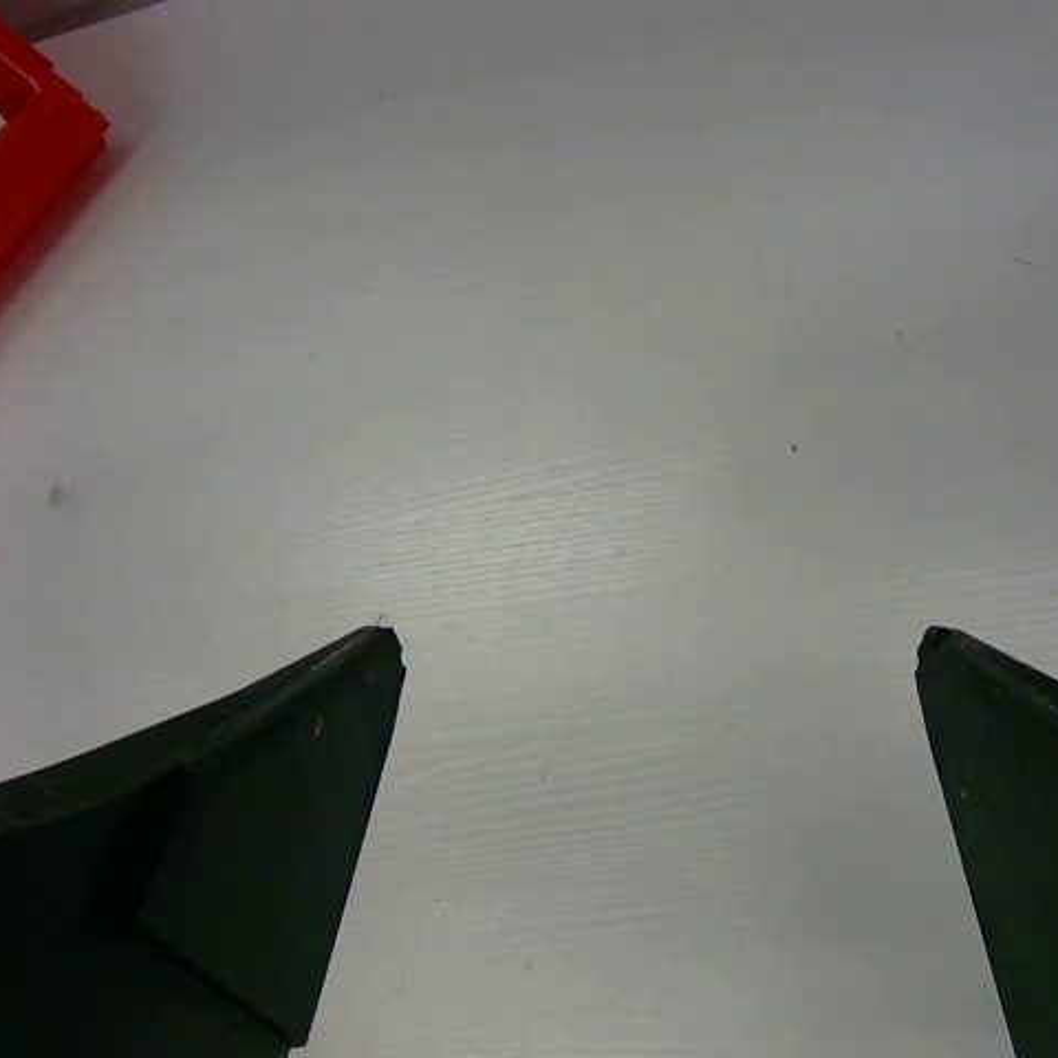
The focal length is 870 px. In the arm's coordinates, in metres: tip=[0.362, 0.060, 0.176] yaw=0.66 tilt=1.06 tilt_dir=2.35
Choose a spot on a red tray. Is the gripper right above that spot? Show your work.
Red tray: at (16, 175)
Going straight down, the gripper lands at: (765, 672)
Offset right in the image ≈ -0.336 m
Offset up in the image ≈ 0.231 m
Image right, in the arm's axes = (cos(yaw), sin(yaw)) = (cos(0.66), sin(0.66)) = (0.790, 0.613)
Image up, in the arm's axes = (-sin(yaw), cos(yaw)) = (-0.613, 0.790)
Move = offset right × image right + offset up × image up = -0.336 × (0.790, 0.613) + 0.231 × (-0.613, 0.790) = (-0.407, -0.023) m
New position = tip + move = (0.362, 0.060) + (-0.407, -0.023) = (-0.045, 0.037) m
Length of the move = √((-0.407)² + (-0.023)²) = 0.408 m
Lined up (within 0.02 m)? 0.408 ≥ 0.02, so no
